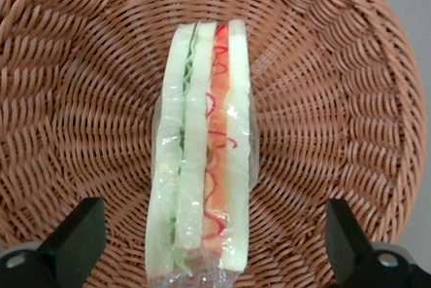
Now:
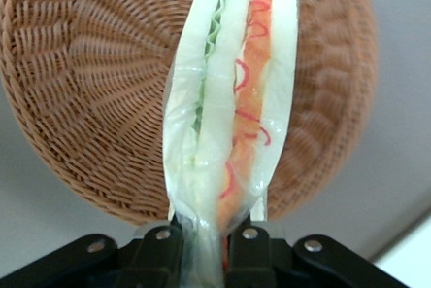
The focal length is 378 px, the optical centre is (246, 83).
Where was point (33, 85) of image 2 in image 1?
[7, 170]
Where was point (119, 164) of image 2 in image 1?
[113, 260]
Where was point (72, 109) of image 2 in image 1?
[54, 195]
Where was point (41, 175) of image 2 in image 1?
hidden
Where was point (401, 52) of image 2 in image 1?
out of view
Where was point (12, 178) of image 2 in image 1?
out of view
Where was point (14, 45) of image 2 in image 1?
out of view
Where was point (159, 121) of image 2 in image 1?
hidden
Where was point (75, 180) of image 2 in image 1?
out of view
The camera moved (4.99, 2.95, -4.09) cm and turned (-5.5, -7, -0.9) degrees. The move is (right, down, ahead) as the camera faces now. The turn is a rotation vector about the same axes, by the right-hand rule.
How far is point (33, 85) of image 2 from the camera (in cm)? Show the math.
Match in image 1: (7, 170)
Lens distortion: small
With the camera's turn undone = (7, 170) rotated by (5.5, 7, 0.9) degrees = (70, 125)
Parallax in y = 125 - 85 = 40 px
Pixels from centre = 125 - 83 = 42 px
Depth = (focal length * move down - pixels from centre * move ahead) / parallax = (378 * 2.95 - 42 * (-4.09)) / 40 = (1115.1 - (-171.78)) / 40 = 1286.88 / 40 = 32.2 cm
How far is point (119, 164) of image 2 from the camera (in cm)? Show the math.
Match in image 1: (113, 260)
Lens distortion: small
With the camera's turn undone = (113, 260) rotated by (5.5, 7, 0.9) degrees = (165, 211)
Parallax in y = 211 - 164 = 47 px
Pixels from centre = 211 - 83 = 128 px
Depth = (focal length * move down - pixels from centre * move ahead) / parallax = (378 * 2.95 - 128 * (-4.09)) / 47 = (1115.1 - (-523.52)) / 47 = 1638.62 / 47 = 34.9 cm
